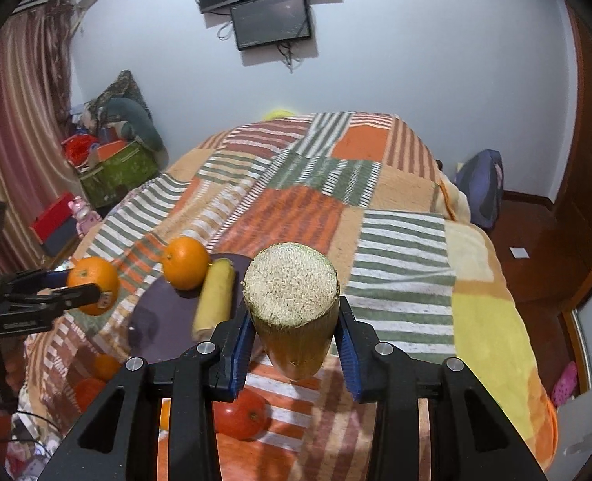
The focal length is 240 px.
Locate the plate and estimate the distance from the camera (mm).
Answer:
(158, 321), 252 mm

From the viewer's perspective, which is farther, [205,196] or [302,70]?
[302,70]

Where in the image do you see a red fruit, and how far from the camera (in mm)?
[241,416], 141 mm

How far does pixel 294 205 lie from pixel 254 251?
119mm

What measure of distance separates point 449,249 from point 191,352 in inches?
13.09

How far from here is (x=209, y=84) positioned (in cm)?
116.8

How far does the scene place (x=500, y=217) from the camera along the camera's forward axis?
1.130m

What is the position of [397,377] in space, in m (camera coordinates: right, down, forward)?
(0.031, 0.041, 0.061)

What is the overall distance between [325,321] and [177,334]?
0.736ft

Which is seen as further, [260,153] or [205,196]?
[260,153]

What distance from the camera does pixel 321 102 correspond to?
1181mm

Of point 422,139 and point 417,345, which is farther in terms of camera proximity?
point 422,139

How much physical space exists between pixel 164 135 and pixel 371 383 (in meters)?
1.831

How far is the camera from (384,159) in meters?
0.473

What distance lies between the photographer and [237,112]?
1280mm

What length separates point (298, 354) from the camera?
0.320 ft

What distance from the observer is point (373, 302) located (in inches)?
9.47

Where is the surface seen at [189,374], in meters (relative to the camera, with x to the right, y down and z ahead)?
(-0.033, 0.041, 0.061)

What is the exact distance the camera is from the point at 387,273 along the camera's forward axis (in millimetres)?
269
